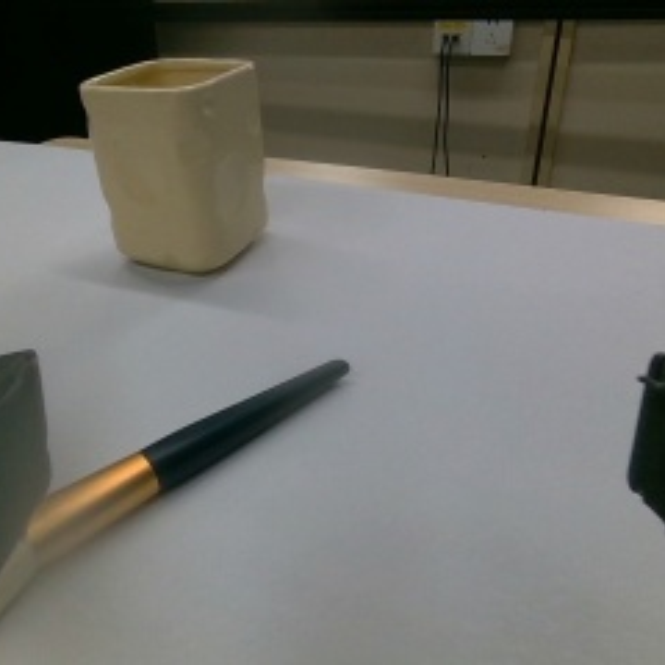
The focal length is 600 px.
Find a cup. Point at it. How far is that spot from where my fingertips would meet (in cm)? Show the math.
Where the fingertips would meet: at (329, 366), depth ~ 11.2 cm
Cup: at (175, 159), depth ~ 32.0 cm
Forward = object depth - fingertip depth = 32.0 - 11.2 = 20.8 cm
Right of the fingertips ~ -6.5 cm
Down from the fingertips ~ -9.8 cm
Distance = sqrt(forward**2 + right**2 + down**2) = sqrt(20.8**2 + (-6.5)**2 + (-9.8)**2) = 23.9 cm
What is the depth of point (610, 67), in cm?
126.0
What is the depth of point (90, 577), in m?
0.195
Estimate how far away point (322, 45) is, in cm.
149.1
